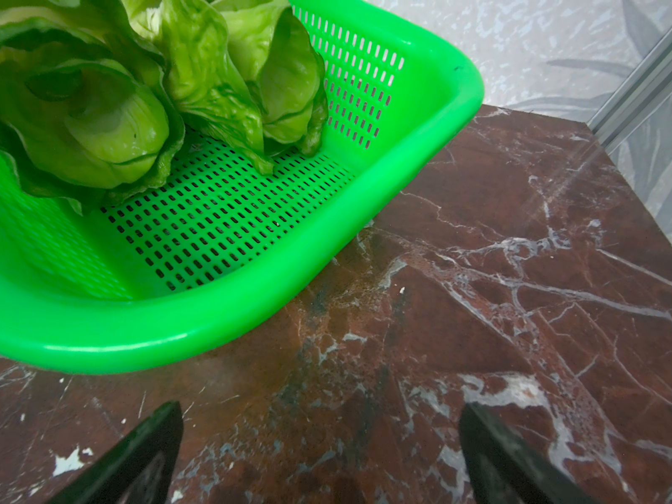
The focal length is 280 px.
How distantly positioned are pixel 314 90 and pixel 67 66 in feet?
0.485

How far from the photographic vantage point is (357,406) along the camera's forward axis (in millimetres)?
153

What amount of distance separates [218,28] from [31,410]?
0.658 feet

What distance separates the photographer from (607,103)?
390mm

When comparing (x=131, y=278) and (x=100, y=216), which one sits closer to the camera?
(x=131, y=278)

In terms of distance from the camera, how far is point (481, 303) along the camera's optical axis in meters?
0.204

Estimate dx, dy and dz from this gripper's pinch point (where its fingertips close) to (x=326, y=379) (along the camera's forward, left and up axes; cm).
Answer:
(6.4, 0.0, -1.6)

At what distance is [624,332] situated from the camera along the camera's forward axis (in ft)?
0.686

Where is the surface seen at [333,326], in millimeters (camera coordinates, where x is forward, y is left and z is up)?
(177, 2, -44)

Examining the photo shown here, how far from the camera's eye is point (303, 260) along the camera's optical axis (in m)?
0.084

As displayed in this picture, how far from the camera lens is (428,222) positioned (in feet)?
0.791

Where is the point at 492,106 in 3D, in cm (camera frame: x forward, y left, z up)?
(37.5, -19.8, 17.3)

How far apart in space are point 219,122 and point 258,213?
0.063 metres

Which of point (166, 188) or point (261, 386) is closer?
point (261, 386)

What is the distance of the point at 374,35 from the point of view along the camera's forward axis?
212 millimetres

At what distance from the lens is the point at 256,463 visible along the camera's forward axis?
0.132 m

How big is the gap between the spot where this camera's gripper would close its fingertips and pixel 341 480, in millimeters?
65

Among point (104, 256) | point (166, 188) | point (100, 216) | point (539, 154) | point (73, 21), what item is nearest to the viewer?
point (73, 21)

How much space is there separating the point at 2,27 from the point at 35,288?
4.89 inches

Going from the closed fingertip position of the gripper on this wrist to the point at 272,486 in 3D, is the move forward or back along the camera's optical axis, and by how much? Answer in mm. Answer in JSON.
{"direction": "forward", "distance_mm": 34}

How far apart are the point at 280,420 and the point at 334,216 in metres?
0.108

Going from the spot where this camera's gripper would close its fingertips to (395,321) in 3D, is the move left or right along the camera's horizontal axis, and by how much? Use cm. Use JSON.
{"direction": "right", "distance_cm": 4.3}

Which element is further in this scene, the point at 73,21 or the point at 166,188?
the point at 166,188

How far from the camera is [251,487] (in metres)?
0.127

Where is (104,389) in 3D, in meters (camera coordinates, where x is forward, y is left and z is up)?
(0.138, 0.120, -0.066)

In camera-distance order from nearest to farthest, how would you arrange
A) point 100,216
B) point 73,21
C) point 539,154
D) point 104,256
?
point 73,21 < point 104,256 < point 100,216 < point 539,154

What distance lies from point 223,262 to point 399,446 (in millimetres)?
144
